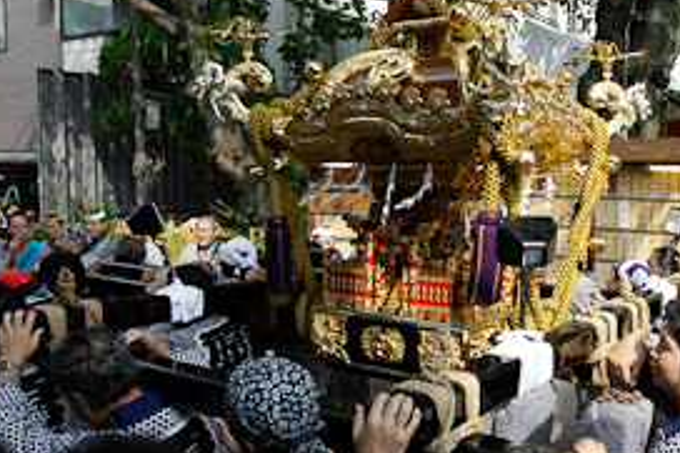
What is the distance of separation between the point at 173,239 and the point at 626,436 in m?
8.48

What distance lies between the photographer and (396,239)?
423 cm

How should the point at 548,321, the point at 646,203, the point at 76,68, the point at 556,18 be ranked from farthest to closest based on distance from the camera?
the point at 556,18
the point at 76,68
the point at 646,203
the point at 548,321

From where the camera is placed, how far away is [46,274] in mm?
4375

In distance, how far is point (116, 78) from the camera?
1516 cm

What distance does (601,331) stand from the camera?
381 cm

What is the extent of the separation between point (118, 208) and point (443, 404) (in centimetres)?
1502

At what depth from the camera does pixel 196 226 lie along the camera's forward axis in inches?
310

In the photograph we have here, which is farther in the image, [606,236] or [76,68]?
[76,68]

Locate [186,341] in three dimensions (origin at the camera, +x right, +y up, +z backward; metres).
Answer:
(-0.85, -0.65, -4.24)

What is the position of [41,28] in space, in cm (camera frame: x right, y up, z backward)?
(-646, 437, -1690)

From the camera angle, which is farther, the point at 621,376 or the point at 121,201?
the point at 121,201

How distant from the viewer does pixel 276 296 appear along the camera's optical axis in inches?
182

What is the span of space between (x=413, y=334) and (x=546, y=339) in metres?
0.76

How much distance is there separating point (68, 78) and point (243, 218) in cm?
546

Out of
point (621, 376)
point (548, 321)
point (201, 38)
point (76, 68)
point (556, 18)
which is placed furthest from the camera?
point (556, 18)

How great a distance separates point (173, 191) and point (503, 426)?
12.9m

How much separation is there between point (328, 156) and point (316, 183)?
0.54m

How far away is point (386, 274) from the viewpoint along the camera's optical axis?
13.9ft

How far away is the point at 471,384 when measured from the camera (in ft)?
7.88

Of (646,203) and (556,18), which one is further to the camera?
(556,18)

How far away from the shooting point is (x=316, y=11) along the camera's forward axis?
1272 cm

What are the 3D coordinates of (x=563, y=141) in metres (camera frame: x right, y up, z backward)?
(1.41, 0.53, -4.33)
